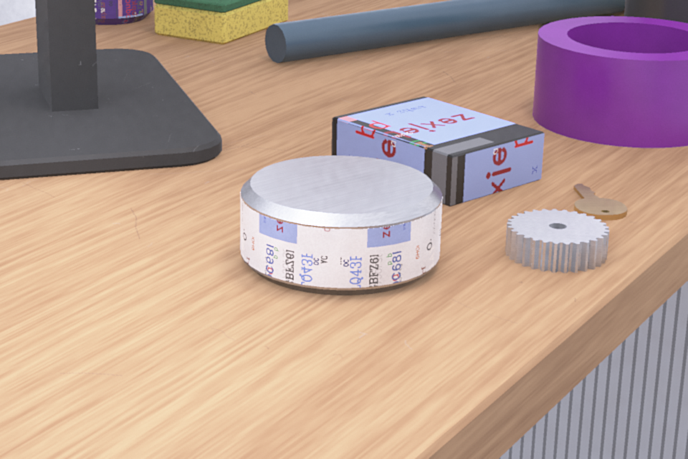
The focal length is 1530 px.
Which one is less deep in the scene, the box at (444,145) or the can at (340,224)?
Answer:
Looking at the box at (444,145) and the can at (340,224), what sits nearer the lens is the can.
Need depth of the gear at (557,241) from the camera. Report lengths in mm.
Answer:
In camera coordinates, the gear at (557,241) has a depth of 646 mm.
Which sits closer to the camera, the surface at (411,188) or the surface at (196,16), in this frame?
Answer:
Looking at the surface at (411,188) and the surface at (196,16), what sits nearer the lens is the surface at (411,188).
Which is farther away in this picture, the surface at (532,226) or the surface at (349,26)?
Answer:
Of the surface at (532,226) and the surface at (349,26), the more distant from the viewpoint is the surface at (349,26).
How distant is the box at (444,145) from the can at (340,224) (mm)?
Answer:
The Euclidean distance from the can at (340,224) to the box at (444,145) measures 139 mm.
